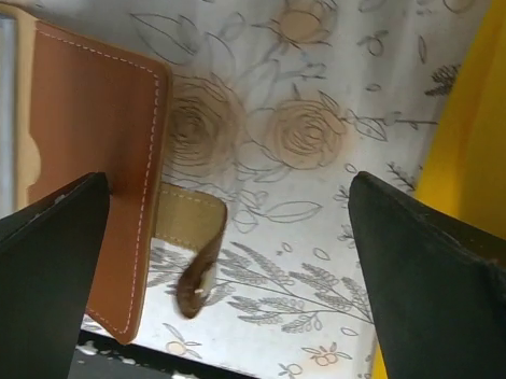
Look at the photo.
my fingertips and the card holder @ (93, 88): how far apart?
Roughly 52 millimetres.

